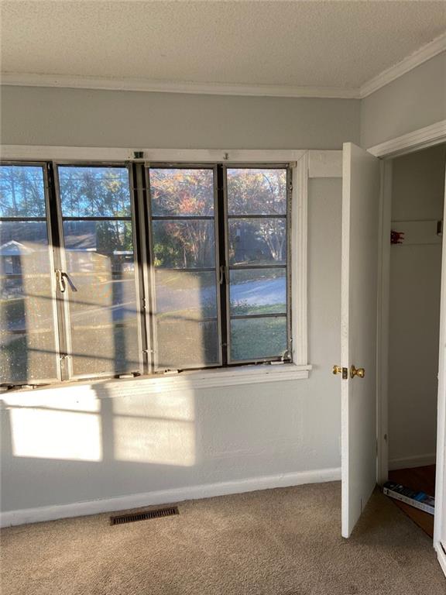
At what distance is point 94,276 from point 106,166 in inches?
23.9

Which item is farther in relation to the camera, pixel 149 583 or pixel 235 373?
pixel 235 373

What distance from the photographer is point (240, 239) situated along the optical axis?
253 centimetres

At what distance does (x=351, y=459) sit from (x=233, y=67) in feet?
6.69

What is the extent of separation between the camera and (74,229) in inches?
92.4

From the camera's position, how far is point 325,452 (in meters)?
2.72

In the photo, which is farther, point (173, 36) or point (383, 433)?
point (383, 433)

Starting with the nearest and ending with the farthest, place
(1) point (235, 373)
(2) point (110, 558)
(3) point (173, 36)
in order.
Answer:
(3) point (173, 36), (2) point (110, 558), (1) point (235, 373)

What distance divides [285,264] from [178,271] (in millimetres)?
652

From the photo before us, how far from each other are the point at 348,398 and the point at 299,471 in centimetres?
89

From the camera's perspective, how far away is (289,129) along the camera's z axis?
8.12 feet

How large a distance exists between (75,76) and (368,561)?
279 cm

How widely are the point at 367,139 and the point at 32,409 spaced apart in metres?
2.46

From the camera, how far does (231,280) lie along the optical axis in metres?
2.55

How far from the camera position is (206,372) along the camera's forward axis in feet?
8.28

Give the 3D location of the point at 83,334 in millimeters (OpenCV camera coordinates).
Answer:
(-789, 208, 2408)

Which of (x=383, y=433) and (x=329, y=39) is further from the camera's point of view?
(x=383, y=433)

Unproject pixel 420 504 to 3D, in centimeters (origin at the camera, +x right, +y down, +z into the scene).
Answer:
(112, 117, 241)

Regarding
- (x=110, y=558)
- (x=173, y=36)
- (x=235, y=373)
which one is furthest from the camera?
(x=235, y=373)

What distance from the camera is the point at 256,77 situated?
2258 mm

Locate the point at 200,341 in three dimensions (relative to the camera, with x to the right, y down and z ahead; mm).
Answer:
(-137, 262, 2557)

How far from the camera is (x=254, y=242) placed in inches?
100

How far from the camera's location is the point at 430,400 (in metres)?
2.88
